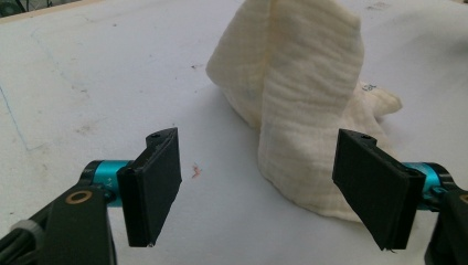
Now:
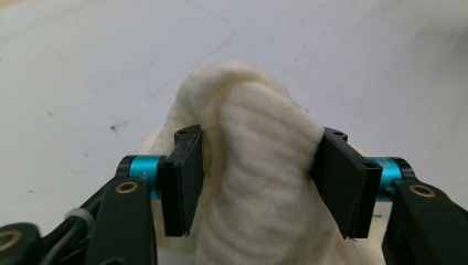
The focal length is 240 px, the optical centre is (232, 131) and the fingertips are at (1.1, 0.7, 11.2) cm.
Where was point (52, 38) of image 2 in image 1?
[149, 16]
